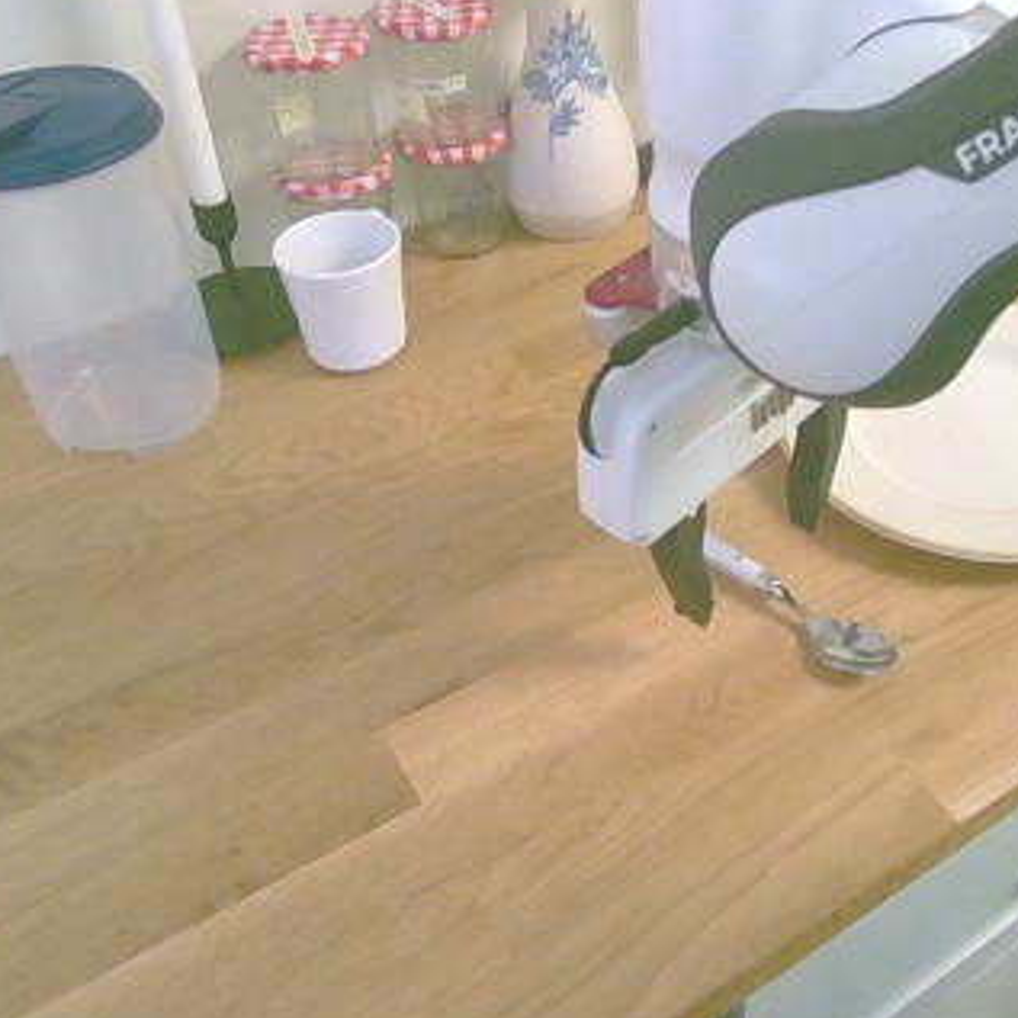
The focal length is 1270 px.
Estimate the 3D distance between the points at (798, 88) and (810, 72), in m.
0.007
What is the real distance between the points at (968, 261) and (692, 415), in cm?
20.5
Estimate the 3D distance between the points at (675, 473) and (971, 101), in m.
0.250
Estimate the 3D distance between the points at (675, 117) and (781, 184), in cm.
11.7
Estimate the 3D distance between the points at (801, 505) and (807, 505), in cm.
0.5
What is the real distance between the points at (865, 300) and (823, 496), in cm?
31.7
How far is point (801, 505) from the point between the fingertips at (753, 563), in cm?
4.2
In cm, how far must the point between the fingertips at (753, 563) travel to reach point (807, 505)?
4.3
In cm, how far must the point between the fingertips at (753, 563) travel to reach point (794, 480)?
4.9
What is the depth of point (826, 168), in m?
0.355
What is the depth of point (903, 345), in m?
0.366
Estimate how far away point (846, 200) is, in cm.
35.3
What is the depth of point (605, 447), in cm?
51.5
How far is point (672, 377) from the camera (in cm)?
51.3
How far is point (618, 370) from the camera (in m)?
0.499
